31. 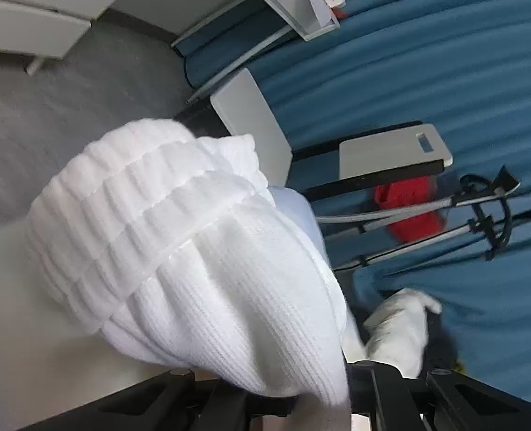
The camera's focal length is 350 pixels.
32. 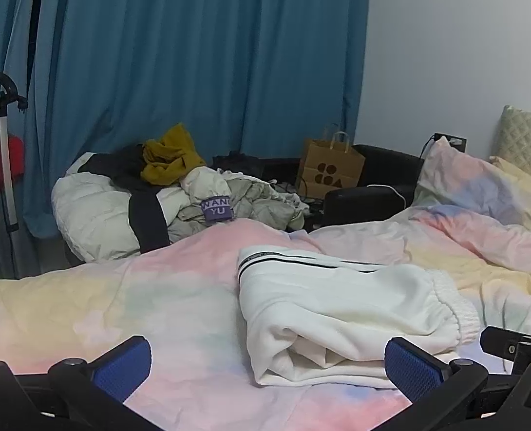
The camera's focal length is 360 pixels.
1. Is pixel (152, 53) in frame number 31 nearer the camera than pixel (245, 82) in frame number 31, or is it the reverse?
pixel (245, 82) in frame number 31
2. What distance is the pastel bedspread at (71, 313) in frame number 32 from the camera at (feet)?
1.6 ft
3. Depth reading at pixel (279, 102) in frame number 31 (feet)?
5.1 ft
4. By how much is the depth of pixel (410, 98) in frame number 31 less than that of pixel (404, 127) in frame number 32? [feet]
1.9 ft
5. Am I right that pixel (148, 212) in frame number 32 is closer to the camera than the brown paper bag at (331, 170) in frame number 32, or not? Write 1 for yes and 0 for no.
1
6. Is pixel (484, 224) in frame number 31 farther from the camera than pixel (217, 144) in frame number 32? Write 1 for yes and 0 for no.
0
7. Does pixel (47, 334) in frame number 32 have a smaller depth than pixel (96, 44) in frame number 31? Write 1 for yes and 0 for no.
1
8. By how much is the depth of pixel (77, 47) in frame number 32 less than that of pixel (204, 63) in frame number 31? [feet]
1.1 ft
